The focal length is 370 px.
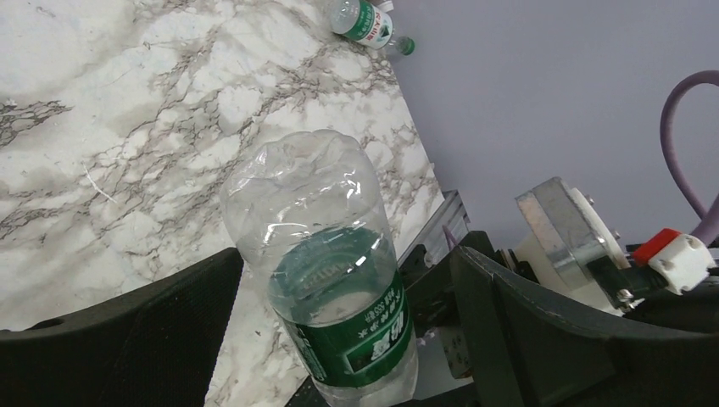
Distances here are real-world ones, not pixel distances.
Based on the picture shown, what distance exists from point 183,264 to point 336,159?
0.289 m

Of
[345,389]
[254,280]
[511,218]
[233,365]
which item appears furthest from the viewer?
[511,218]

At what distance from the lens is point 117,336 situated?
7.3cm

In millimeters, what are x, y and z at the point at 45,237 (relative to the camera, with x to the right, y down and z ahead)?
(-253, 24, 289)

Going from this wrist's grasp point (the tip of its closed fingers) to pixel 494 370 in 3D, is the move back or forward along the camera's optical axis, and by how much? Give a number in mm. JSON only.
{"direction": "back", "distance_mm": 45}

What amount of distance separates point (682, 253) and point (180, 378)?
0.181 meters

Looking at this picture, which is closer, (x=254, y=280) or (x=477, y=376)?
(x=477, y=376)

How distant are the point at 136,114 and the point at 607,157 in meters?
0.726

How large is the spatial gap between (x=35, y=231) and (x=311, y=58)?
408mm

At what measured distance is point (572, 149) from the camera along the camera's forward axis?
2.227 feet

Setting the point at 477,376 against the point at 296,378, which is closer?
the point at 477,376

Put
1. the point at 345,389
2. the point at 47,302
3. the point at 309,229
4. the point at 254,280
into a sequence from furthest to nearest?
the point at 254,280 → the point at 47,302 → the point at 345,389 → the point at 309,229

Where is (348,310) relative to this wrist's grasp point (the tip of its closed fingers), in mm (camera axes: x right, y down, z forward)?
(1, 24, 4)

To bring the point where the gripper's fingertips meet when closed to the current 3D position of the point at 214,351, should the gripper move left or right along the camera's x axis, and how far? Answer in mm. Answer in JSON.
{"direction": "left", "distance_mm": 42}

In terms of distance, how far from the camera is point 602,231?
0.493ft

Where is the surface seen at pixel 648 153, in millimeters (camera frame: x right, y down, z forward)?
(487, -94, 620)

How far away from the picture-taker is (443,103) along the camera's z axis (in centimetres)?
76.3

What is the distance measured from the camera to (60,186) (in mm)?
301

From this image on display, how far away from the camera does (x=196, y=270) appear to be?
11.2 centimetres

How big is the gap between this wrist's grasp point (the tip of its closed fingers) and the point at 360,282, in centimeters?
1.4

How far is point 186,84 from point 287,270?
0.341 metres

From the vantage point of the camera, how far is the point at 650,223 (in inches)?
26.41

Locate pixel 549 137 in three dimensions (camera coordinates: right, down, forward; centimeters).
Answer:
(35.2, -13.3, 69.1)

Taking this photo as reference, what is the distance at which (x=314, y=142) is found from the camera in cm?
15.2

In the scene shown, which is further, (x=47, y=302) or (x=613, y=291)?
(x=47, y=302)

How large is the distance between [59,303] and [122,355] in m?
0.292

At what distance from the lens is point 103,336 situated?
0.069 metres
